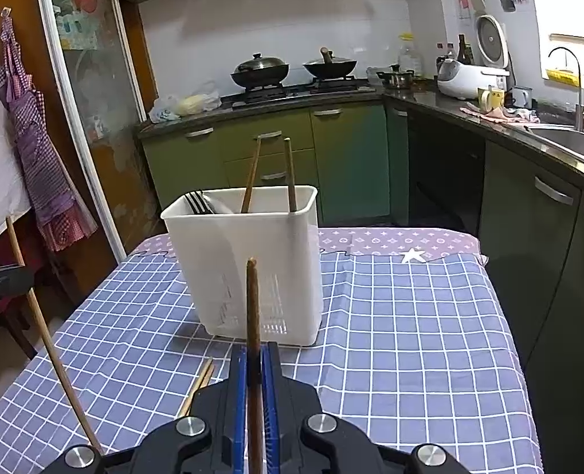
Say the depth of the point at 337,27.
197.7 centimetres
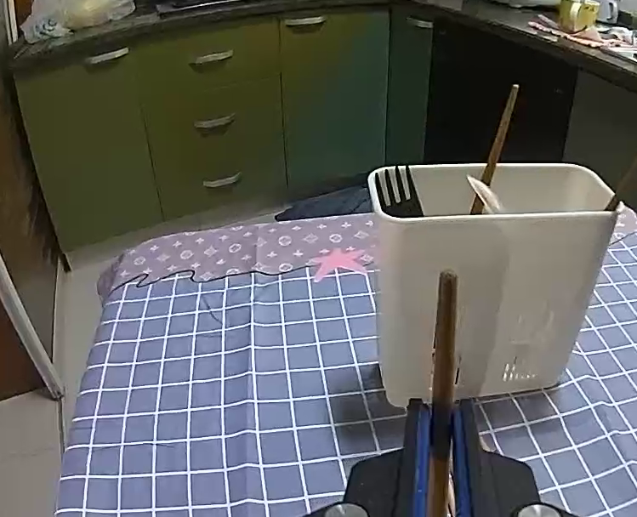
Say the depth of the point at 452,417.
11.7 centimetres
